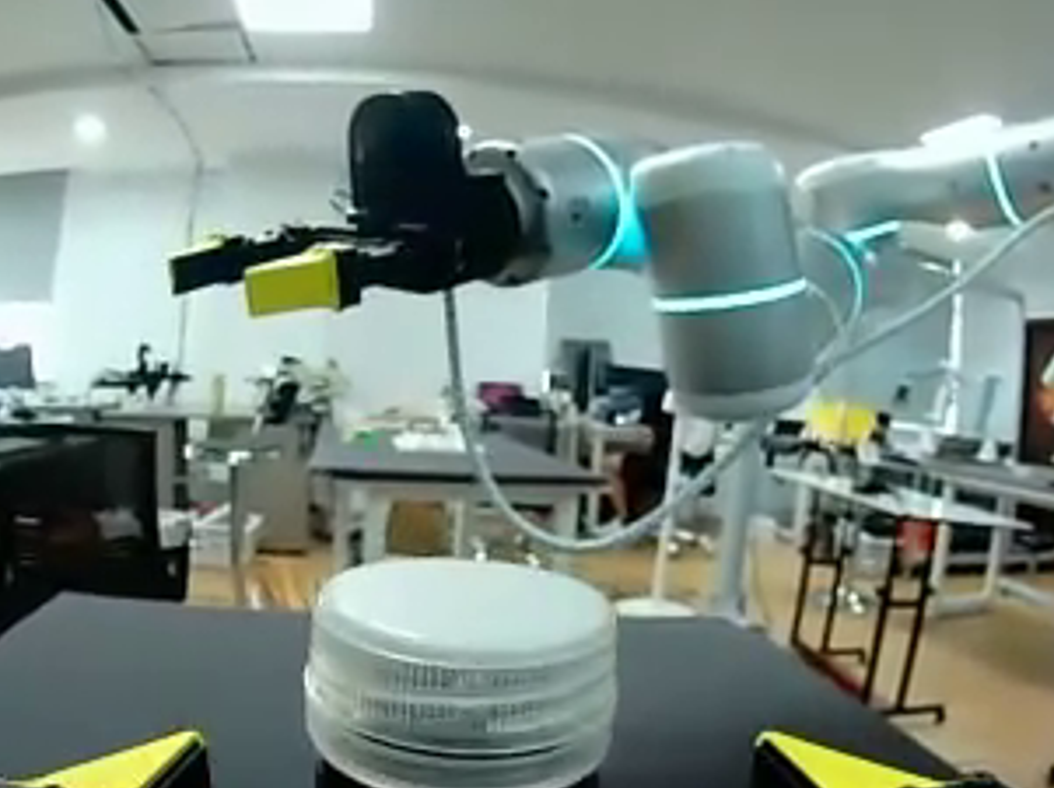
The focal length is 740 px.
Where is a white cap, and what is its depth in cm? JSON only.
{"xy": [460, 681], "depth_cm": 7.4}
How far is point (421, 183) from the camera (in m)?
0.365
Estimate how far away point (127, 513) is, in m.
1.592
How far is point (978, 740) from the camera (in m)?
2.012
